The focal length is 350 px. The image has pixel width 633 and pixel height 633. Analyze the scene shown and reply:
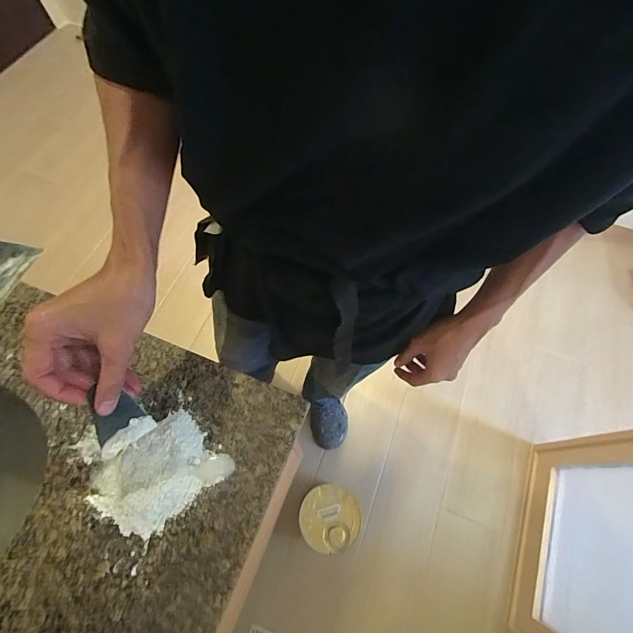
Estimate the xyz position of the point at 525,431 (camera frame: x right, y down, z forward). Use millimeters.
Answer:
(689, 379, 1166)

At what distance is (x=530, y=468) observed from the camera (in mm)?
1118

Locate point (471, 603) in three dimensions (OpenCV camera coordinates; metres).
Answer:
(0.430, 0.792, 0.980)

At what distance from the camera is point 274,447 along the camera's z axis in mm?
359

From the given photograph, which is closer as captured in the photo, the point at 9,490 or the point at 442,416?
the point at 9,490

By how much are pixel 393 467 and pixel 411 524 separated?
16.7 cm

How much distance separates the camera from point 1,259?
44.2 centimetres

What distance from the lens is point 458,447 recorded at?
1.172m

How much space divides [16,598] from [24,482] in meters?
0.294

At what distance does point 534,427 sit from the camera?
1.166 m

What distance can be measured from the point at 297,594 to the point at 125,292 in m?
1.078

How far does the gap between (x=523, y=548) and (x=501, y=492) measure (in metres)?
0.148

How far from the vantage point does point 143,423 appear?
0.323 m

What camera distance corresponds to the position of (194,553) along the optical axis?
320 millimetres

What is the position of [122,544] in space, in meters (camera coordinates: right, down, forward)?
(-0.176, 0.207, 0.322)

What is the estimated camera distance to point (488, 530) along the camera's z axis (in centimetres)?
106.3

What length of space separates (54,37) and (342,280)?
255.5 centimetres

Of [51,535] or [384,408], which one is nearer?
[51,535]

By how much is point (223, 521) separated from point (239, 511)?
0.054 feet

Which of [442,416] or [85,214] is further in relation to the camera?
[85,214]

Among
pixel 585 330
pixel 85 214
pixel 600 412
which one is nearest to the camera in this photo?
pixel 600 412

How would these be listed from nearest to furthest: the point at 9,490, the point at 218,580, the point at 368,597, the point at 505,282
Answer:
the point at 218,580 < the point at 505,282 < the point at 9,490 < the point at 368,597

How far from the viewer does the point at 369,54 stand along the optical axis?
32.9 cm
